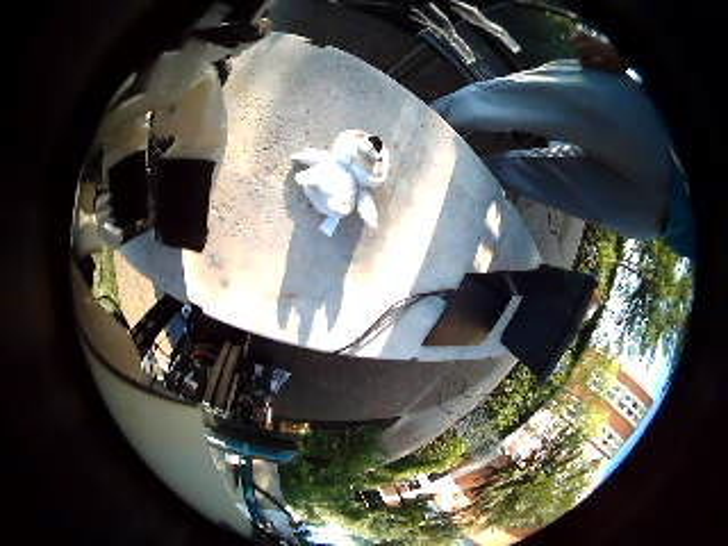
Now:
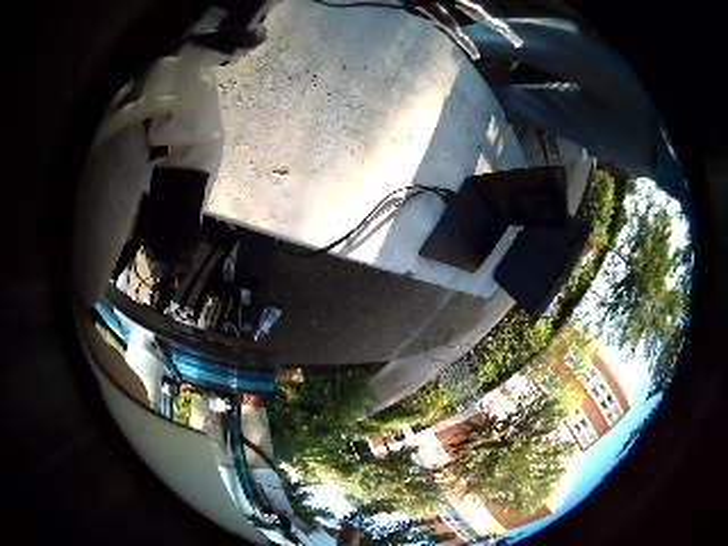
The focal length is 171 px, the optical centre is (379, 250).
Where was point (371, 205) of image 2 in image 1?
[374, 318]
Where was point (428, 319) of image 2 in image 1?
[441, 375]
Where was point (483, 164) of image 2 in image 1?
[483, 254]
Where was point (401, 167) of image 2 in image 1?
[401, 278]
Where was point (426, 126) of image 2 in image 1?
[423, 237]
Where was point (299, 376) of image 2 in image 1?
[306, 431]
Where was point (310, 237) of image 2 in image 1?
[319, 346]
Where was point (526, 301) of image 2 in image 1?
[533, 363]
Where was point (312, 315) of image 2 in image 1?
[321, 378]
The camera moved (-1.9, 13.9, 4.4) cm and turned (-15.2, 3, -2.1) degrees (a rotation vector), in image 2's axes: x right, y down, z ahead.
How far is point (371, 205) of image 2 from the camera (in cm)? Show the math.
Same point in image 1: (374, 318)
Lens distortion: small
With the camera's turn undone = (374, 318) rotated by (15.2, -3, 2.1) degrees = (364, 269)
Parallax in y = 269 - 205 = 64 px
Pixels from centre = 269 - 250 = 19 px
Depth = (focal length * move down - pixels from centre * move ahead) / parallax = (171 * 13.9 - 19 * 4.4) / 64 = (2376.9 - 83.6) / 64 = 2293.3 / 64 = 35.8 cm
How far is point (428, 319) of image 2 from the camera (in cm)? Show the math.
Same point in image 1: (441, 375)
Lens distortion: too large to triangulate
Depth ≈ 178.6 cm
